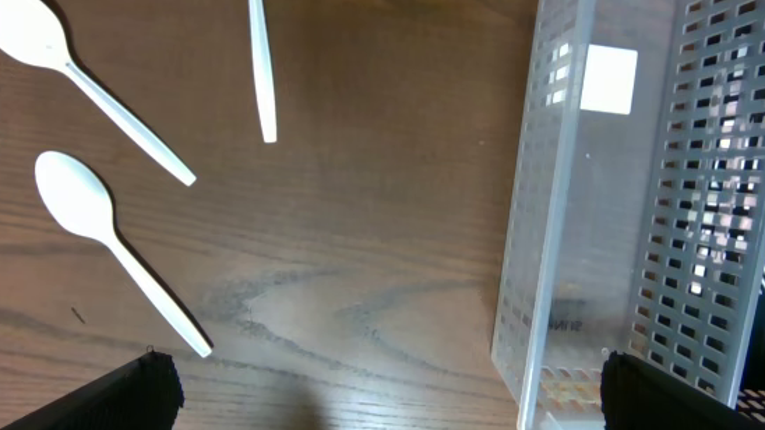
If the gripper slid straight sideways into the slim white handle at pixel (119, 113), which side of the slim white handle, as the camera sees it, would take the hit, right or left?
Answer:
right
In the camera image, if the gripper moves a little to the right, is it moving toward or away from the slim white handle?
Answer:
away from
